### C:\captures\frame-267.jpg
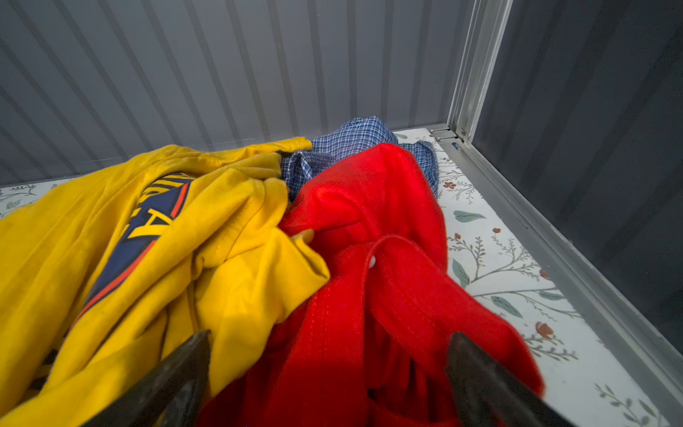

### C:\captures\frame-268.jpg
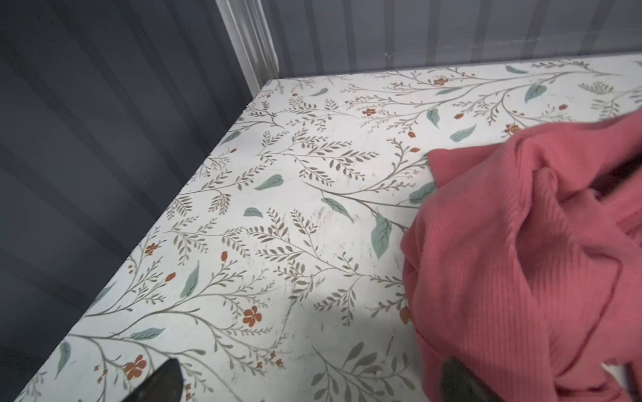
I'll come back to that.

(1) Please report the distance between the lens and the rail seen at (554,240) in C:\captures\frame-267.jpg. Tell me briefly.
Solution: Roughly 26.2 centimetres from the viewpoint.
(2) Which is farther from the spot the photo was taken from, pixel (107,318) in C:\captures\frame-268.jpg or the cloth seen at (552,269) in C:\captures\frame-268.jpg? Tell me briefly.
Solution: I think pixel (107,318) in C:\captures\frame-268.jpg.
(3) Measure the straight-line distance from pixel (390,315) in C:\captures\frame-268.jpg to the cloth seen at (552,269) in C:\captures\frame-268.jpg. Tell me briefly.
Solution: I get 9.6 centimetres.
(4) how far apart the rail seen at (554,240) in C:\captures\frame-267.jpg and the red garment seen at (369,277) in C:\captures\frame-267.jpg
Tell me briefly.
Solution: My estimate is 26.7 centimetres.
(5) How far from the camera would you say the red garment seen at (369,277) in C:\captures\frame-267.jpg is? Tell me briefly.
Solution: I'd say 12.1 centimetres.
